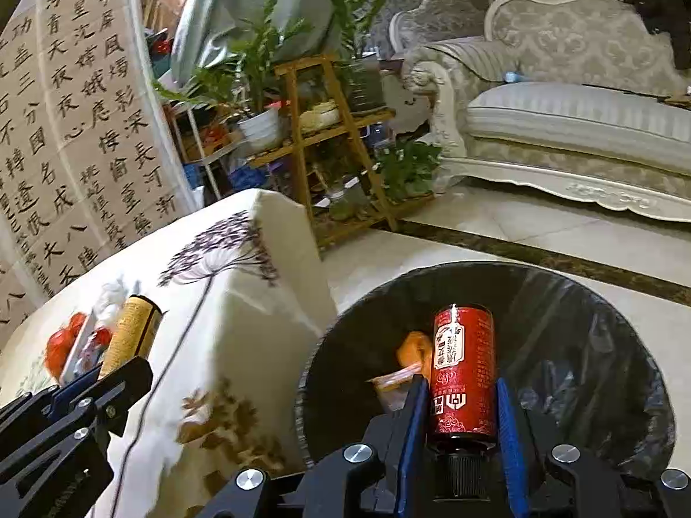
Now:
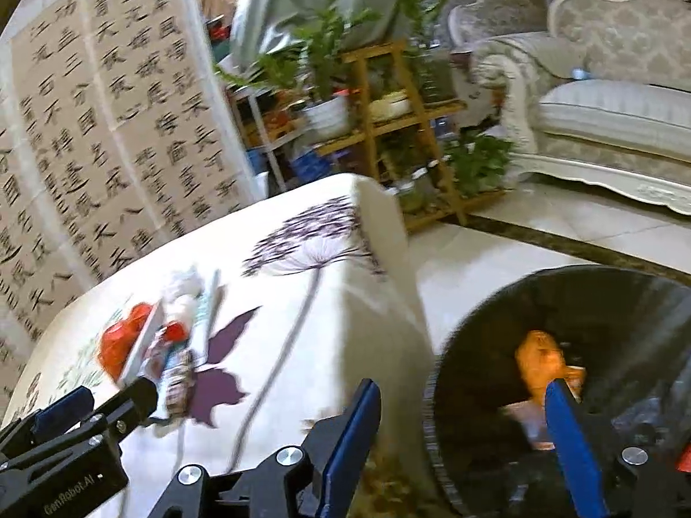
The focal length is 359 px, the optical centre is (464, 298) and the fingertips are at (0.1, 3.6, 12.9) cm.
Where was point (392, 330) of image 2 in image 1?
[279, 328]
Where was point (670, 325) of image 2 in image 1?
[550, 316]
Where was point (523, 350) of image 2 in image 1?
[403, 350]
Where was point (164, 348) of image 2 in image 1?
[95, 350]
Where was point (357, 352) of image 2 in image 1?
[234, 345]
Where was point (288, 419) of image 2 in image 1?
[174, 398]
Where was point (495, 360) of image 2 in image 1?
[374, 355]
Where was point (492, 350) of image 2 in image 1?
[370, 346]
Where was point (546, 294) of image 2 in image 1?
[423, 291]
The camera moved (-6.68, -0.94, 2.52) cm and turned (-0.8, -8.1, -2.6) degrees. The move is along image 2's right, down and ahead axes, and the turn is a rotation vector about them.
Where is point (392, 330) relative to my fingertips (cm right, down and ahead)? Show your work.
Same point in image 1: (279, 328)
Lens distortion: too large to triangulate
Depth by eye ≈ 27.3 cm
Right of the camera = (x - centre x) × depth / focal length = (392 - 464) × 27.3 / 359 = -5.5 cm
Down from the camera = (y - centre y) × depth / focal length = (330 - 298) × 27.3 / 359 = 2.4 cm
From the fingertips = (right, down, depth) - fingertips = (-5.5, 2.4, 27.3) - (0.1, 3.6, 12.9) = (-5.6, -1.2, 14.4) cm
Between the fingers? no
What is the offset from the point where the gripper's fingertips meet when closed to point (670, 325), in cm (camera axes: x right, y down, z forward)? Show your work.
Same point in image 1: (550, 316)
Lens distortion: too large to triangulate
Depth by eye ≈ 29.3 cm
Right of the camera ≈ 19.2 cm
Down from the camera ≈ 2.6 cm
From the fingertips = (right, down, depth) - fingertips = (19.2, 2.6, 29.3) - (0.1, 3.6, 12.9) = (19.1, -1.0, 16.4) cm
Between the fingers? no
